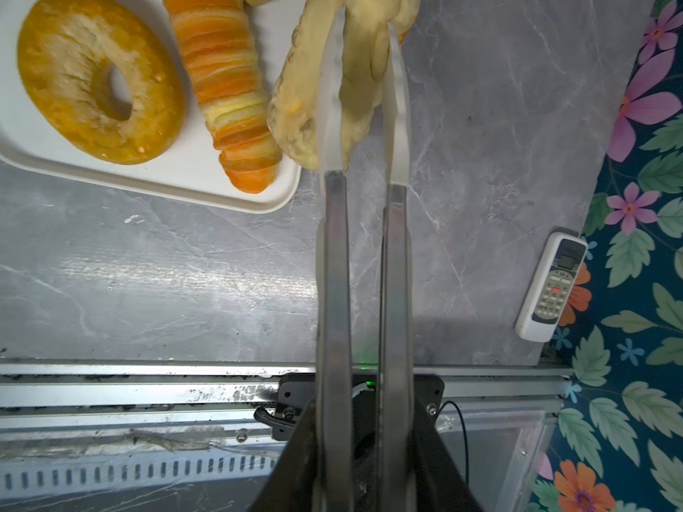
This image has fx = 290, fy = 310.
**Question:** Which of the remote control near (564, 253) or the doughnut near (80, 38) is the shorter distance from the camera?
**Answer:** The doughnut

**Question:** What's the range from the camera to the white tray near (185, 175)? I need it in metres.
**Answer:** 0.240 m

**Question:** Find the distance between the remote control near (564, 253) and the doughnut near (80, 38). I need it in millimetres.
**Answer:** 472 mm

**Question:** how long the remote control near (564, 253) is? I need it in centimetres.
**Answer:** 13.2 cm

